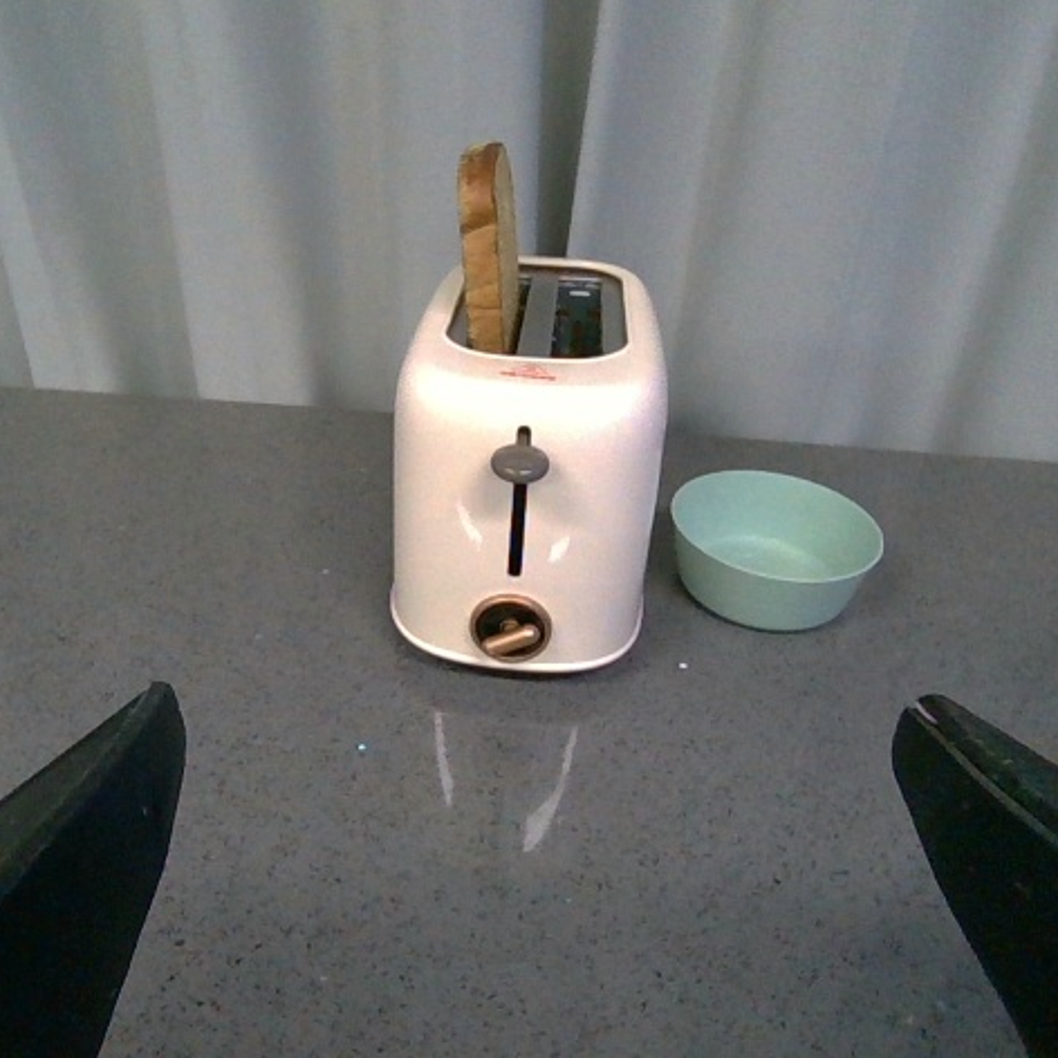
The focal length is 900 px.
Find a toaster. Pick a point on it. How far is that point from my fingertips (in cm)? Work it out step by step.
Where the fingertips would meet: at (530, 721), depth ≈ 10.2 cm
Toaster: at (530, 447), depth ≈ 37.4 cm
Ahead = object depth - fingertip depth = 37.4 - 10.2 = 27.2 cm
Right of the fingertips ≈ 2.4 cm
Down from the fingertips ≈ -5.7 cm
Distance = sqrt(ahead^2 + right^2 + down^2) = sqrt(27.2^2 + 2.4^2 + (-5.7)^2) = 27.9 cm
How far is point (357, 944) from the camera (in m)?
0.334
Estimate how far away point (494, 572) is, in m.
0.415
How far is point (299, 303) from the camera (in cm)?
70.2
